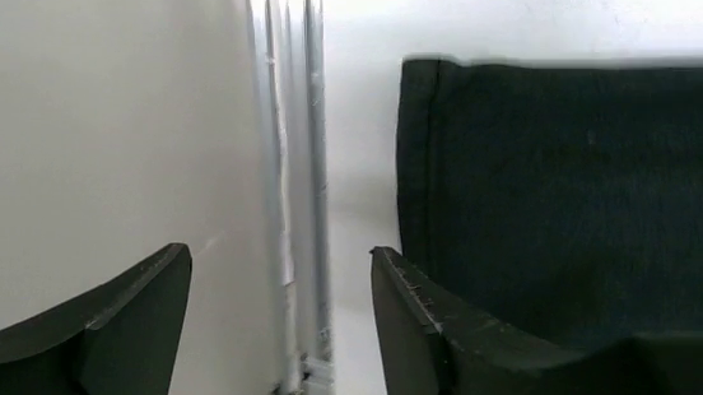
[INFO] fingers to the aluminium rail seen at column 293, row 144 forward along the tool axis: 12.4 centimetres
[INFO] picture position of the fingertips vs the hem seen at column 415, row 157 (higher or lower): Lower
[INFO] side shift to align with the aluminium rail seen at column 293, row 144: Right by 0.3 centimetres
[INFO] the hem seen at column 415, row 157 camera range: 22.8 centimetres
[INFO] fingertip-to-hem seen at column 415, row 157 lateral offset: Right by 5.9 centimetres
